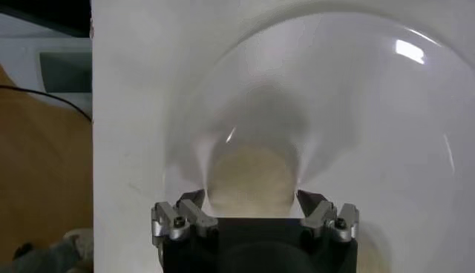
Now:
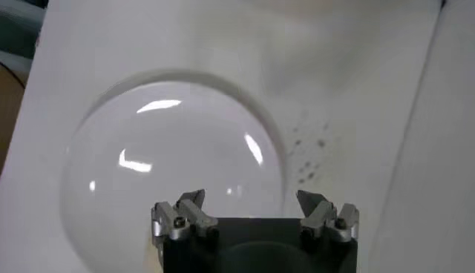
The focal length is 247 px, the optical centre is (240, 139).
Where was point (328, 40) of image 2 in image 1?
out of view
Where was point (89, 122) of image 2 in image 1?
[184, 116]
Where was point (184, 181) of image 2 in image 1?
[334, 172]
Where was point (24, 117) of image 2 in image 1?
[102, 134]
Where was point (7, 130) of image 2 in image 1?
[88, 169]
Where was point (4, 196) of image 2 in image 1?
[105, 243]
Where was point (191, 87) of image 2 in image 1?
[319, 21]
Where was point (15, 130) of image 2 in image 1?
[96, 154]
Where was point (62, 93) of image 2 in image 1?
[138, 88]
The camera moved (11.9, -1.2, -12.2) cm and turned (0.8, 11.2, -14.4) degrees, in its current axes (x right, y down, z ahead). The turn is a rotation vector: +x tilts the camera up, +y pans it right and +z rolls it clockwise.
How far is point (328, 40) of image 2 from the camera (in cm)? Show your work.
Match in image 1: out of view, so can't triangulate
Depth ~ 40.7 cm
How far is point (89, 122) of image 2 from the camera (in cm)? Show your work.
Match in image 1: (184, 116)
Lens distortion: small
Without the rotation = (184, 116) rotated by (-0.8, -11.2, 14.4) degrees = (139, 98)
Parallax in x = 139 - 89 = 50 px
Pixels from centre = 139 - 240 = -101 px
Depth = (focal length * move right - pixels from centre * move ahead) / parallax = (247 * 11.9 - (-101) * (-12.2)) / 50 = (2939.3 - 1232.2) / 50 = 1707.1 / 50 = 34.1 cm
